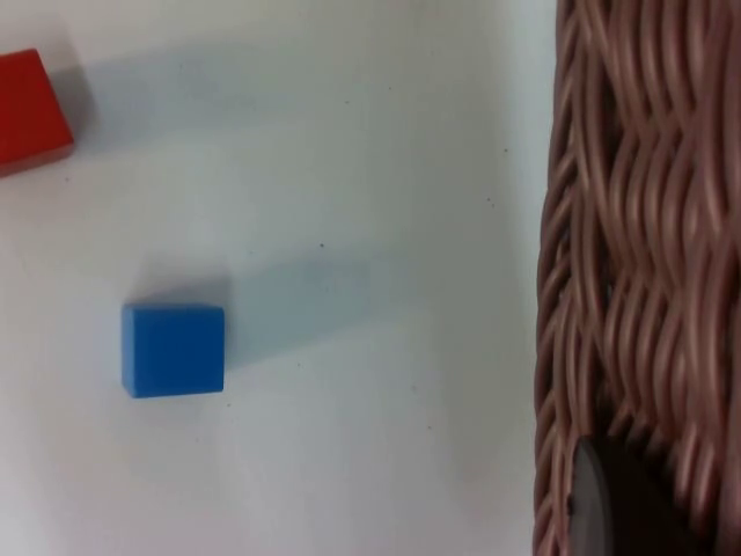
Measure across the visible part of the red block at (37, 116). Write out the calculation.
Actual size: about 3.5 cm
Endpoints: (37, 50), (37, 166)
Size in the image = 166 - 50 = 116 px
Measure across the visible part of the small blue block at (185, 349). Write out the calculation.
Actual size: about 3.4 cm
Endpoints: (122, 349), (225, 349)
Size in the image = 225 - 122 = 103 px
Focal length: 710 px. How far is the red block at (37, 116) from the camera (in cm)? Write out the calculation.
Distance = focal length * actual size / size in the image = 710 * 3.5 / 116 = 21.4 cm
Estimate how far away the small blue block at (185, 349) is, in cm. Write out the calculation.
Distance = focal length * actual size / size in the image = 710 * 3.4 / 103 = 23.4 cm
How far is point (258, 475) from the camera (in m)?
0.271
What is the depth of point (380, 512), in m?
0.293
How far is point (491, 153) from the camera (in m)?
0.316
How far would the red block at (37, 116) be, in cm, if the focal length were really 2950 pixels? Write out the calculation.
Distance = focal length * actual size / size in the image = 2950 * 3.5 / 116 = 89.0 cm
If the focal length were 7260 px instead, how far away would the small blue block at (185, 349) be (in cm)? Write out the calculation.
Distance = focal length * actual size / size in the image = 7260 * 3.4 / 103 = 239.7 cm
